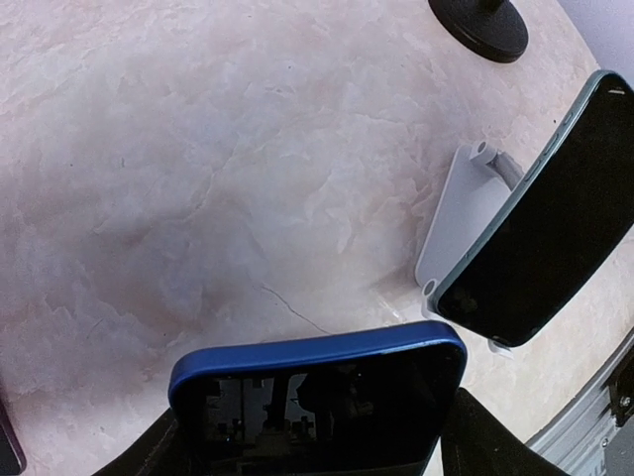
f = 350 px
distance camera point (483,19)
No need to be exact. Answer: 25 centimetres
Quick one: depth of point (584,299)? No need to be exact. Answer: 25 centimetres
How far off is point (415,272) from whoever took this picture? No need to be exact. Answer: 21 centimetres
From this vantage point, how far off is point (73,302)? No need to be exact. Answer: 17 centimetres
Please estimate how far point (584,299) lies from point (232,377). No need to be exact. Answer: 31 centimetres
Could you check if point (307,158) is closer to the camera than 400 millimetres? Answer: Yes
